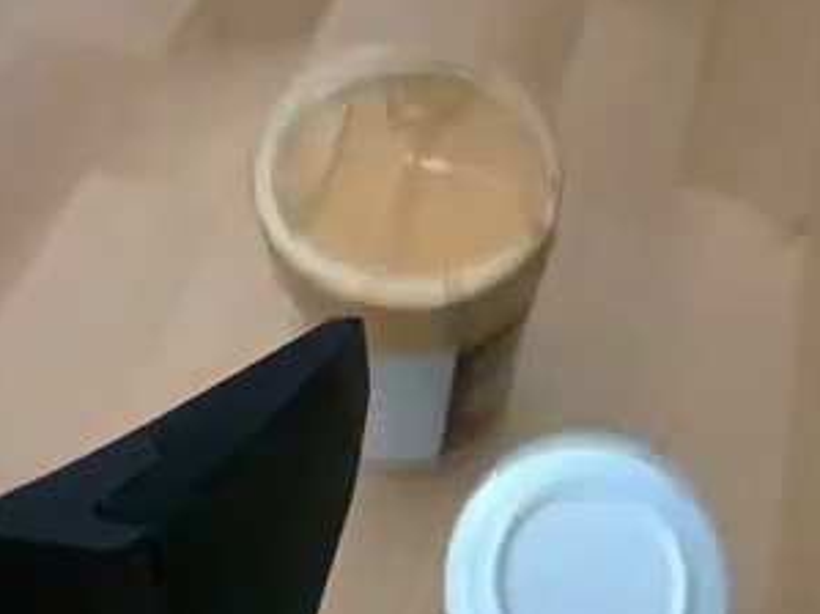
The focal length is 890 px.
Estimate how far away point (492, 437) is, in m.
0.255
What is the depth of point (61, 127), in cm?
29.2
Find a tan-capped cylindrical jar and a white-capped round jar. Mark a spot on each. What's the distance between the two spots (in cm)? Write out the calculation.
Tan-capped cylindrical jar: at (404, 179), depth ≈ 17.2 cm
White-capped round jar: at (582, 557), depth ≈ 13.6 cm
Difference in the image plane ≈ 6.7 cm
Depth difference = 17.2 - 13.6 = 3.6 cm
Distance = √(difference in the image plane² + depth difference²) = √(6.7² + 3.6²) = 7.6 cm
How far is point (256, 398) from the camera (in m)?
0.082
